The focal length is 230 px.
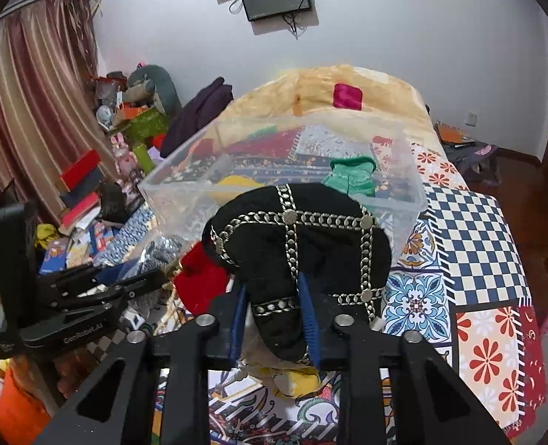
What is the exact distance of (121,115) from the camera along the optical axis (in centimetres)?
119.2

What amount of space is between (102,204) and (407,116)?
1004 mm

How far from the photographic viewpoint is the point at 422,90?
1021mm

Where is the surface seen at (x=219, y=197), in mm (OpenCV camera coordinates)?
(-43, -20, 175)

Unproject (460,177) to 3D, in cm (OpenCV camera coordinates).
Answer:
(33.1, -7.9, 30.1)

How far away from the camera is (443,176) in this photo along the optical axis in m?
0.317

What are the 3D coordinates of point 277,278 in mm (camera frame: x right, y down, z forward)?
(2, 29, 115)

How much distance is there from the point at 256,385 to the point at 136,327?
12.3cm

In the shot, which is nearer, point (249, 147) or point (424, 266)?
point (424, 266)

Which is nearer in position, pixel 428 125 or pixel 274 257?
pixel 274 257

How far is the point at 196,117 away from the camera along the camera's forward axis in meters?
0.748

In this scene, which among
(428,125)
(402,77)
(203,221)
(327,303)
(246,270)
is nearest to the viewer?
(327,303)

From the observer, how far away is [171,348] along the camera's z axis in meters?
0.060

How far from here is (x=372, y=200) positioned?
135 millimetres

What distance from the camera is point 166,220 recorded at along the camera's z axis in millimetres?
229

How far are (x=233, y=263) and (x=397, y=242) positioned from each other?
0.387 ft

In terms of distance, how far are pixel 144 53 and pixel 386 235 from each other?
2.061 metres

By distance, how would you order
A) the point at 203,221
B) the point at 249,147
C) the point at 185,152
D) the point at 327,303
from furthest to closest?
the point at 249,147
the point at 185,152
the point at 203,221
the point at 327,303

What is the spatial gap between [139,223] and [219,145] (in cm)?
16.2

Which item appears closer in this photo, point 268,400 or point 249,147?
point 268,400

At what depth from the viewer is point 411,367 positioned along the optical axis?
0.051 meters

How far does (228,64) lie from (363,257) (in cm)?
160.3

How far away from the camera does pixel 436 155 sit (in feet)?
1.196
